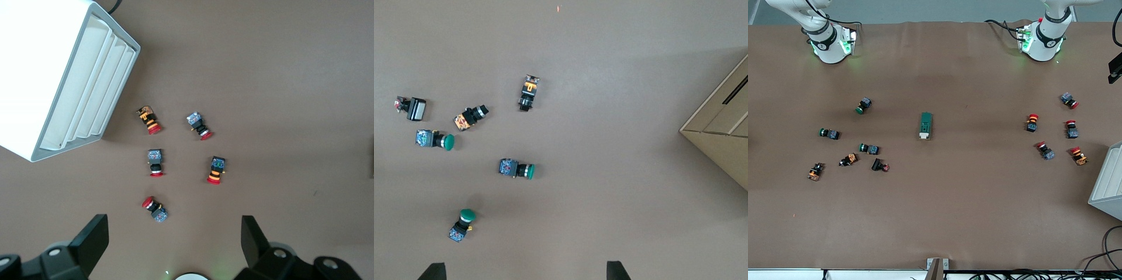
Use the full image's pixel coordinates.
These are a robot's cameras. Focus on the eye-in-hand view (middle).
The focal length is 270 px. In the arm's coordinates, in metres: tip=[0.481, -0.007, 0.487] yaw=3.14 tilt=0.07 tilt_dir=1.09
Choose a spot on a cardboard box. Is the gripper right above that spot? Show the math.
Cardboard box: pixel (741, 138)
Where the gripper would land: (544, 156)
Offset right in the picture ≈ 0.322 m
Offset up in the picture ≈ 0.053 m
Picture right, in the arm's axes = (cos(yaw), sin(yaw)) = (cos(3.14), sin(3.14)) = (-1.000, 0.002)
Picture up, in the arm's axes = (-sin(yaw), cos(yaw)) = (-0.002, -1.000)
Move = offset right × picture right + offset up × picture up = 0.322 × (-1.000, 0.002) + 0.053 × (-0.002, -1.000) = (-0.322, -0.052) m
Target = tip + move = (0.481, -0.007) + (-0.322, -0.052) = (0.159, -0.059) m
Distance to move = √((-0.322)² + (-0.052)²) = 0.326 m
Lined up (within 0.02 m)? 0.326 ≥ 0.02, so no
